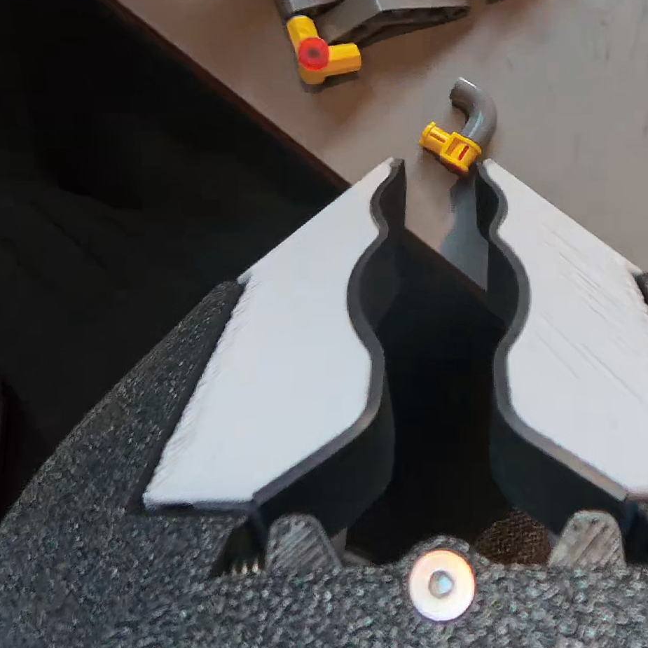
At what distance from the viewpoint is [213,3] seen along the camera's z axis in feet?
0.523

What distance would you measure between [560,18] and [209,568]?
6.08 inches

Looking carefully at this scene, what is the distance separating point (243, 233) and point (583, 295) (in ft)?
0.709

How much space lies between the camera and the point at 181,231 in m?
0.288

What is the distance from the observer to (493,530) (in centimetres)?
21.4

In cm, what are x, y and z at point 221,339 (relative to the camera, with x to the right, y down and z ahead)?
(-1.4, 0.1, 9.0)

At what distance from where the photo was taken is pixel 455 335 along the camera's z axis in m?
0.153

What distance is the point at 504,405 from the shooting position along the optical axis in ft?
0.241

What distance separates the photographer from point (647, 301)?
0.272 ft

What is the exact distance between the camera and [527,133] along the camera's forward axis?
0.143 meters

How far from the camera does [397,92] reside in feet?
0.491

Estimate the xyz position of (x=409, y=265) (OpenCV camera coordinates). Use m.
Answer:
(0.025, -0.017, 0.158)

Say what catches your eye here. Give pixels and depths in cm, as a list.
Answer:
- yellow connector (455, 143): 14.1 cm
